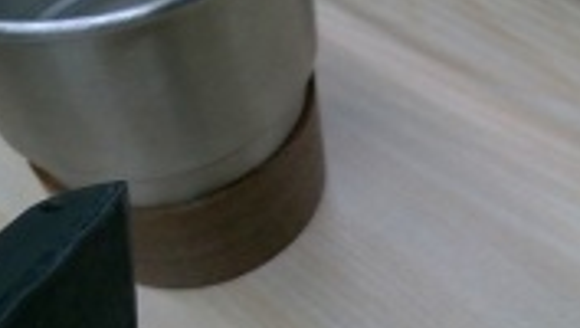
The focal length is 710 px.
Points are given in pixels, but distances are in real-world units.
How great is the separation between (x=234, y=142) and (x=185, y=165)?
11 millimetres

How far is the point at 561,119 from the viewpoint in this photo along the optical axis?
0.196 meters

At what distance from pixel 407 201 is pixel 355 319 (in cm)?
3.6

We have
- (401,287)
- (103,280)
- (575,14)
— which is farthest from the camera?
(575,14)

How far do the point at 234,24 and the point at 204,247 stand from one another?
0.061 metres

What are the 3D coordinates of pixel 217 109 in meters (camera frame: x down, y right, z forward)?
(-0.010, -0.013, 0.134)

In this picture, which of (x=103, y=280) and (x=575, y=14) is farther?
(x=575, y=14)

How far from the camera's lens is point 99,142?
0.135 m

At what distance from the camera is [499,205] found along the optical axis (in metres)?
0.181

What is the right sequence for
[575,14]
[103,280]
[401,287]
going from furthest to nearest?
[575,14], [401,287], [103,280]

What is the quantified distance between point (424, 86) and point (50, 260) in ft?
0.503

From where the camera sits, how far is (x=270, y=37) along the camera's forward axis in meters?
0.130

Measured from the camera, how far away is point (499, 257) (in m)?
0.171

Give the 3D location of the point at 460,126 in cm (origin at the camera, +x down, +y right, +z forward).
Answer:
(-1.1, 4.9, 19.8)

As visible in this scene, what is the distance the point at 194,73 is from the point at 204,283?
0.067m

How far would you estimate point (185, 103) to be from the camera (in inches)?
5.07

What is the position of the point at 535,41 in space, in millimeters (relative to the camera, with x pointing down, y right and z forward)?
(-38, 77, 217)

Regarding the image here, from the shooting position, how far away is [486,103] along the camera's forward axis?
0.666 feet

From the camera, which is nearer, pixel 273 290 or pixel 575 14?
pixel 273 290

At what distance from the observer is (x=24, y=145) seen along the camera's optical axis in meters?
0.144

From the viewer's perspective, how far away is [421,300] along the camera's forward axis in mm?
166

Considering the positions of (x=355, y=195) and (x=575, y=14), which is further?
(x=575, y=14)

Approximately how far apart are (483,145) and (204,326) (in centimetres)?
8.8
